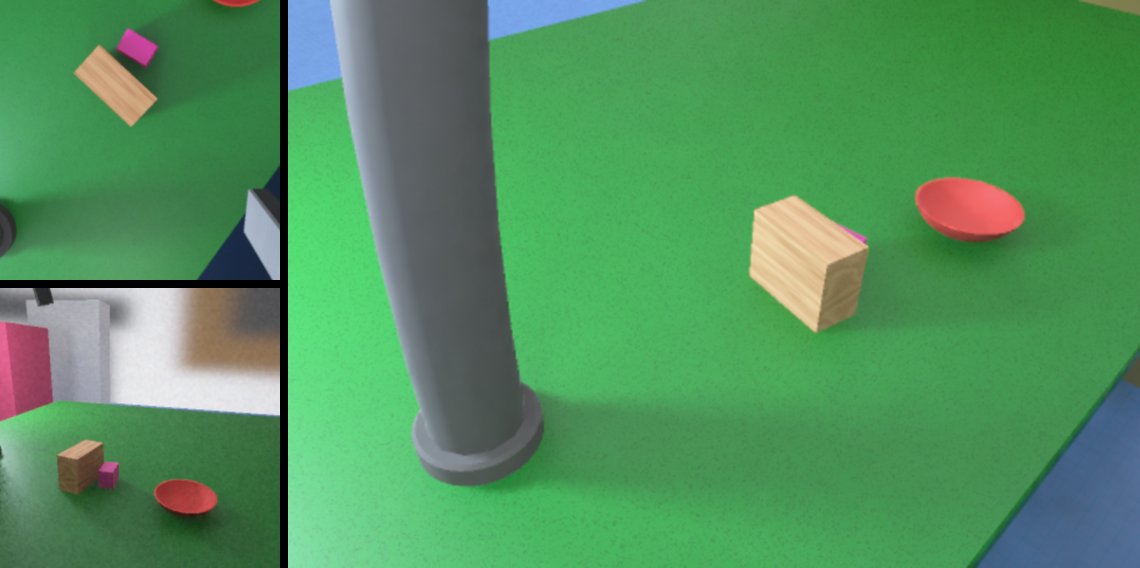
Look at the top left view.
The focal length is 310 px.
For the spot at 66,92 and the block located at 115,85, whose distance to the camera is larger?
The spot at 66,92, by depth.
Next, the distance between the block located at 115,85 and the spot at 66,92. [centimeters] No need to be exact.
The distance is about 11 cm.
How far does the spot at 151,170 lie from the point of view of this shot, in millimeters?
I'd say 471 mm.
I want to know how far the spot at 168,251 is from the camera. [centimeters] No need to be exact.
Its depth is about 49 cm.
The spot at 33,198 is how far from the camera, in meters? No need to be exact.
0.49 m.
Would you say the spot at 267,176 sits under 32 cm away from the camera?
no
